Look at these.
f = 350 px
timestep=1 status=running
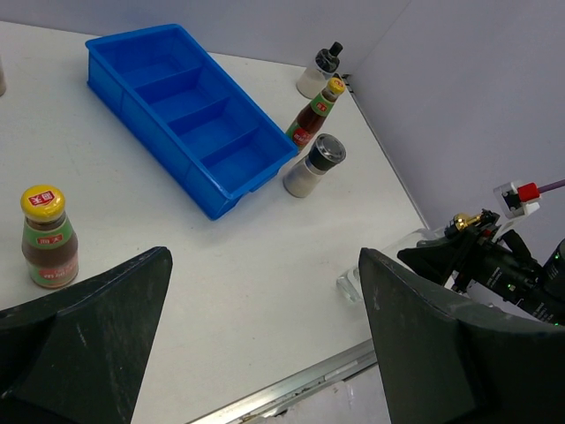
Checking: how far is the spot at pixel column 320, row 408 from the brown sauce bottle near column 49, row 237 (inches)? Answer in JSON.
{"result_in": 17.1}
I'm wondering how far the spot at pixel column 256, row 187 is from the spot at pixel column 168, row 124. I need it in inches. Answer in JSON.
{"result_in": 7.1}
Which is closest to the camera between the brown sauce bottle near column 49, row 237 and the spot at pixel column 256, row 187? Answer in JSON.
{"result": "brown sauce bottle near column 49, row 237"}
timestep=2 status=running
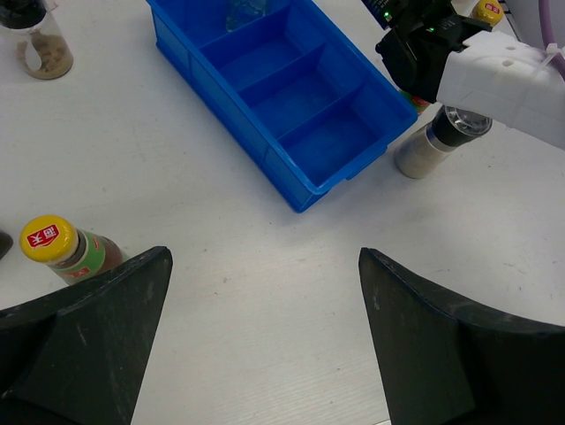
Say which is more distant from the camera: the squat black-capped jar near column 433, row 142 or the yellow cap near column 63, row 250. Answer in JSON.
{"result": "squat black-capped jar"}
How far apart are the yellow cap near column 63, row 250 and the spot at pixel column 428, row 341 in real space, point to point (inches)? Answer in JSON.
{"result_in": 9.4}
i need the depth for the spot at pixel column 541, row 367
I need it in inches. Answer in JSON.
{"result_in": 1.9}
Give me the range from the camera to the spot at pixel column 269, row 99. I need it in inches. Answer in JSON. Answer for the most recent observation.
{"result_in": 20.5}
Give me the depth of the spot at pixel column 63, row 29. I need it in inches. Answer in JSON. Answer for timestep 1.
{"result_in": 25.4}
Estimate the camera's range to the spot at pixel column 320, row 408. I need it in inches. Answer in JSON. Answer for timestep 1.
{"result_in": 20.3}
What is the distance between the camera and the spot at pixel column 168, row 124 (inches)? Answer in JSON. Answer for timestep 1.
{"result_in": 22.8}
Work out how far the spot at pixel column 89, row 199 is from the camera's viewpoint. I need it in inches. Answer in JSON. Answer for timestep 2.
{"result_in": 17.0}
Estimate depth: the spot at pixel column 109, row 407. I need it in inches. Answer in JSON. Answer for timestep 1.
{"result_in": 3.9}
